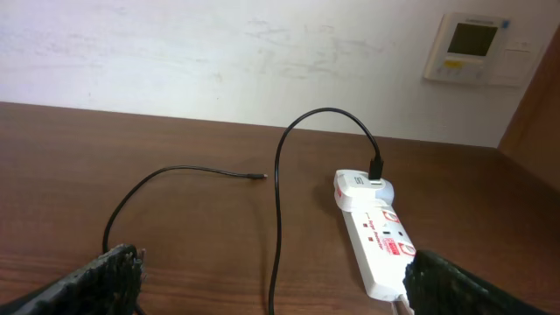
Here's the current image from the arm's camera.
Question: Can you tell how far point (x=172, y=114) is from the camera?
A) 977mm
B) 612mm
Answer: B)

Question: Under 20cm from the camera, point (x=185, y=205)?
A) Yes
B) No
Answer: B)

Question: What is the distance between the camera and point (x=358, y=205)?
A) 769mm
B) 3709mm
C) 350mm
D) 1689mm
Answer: C)

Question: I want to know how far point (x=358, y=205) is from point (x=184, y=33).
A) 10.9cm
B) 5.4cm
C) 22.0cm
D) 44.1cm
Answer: D)

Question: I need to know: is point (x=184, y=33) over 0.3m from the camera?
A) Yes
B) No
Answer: A)

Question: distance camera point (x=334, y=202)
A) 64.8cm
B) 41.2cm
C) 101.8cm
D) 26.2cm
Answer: B)

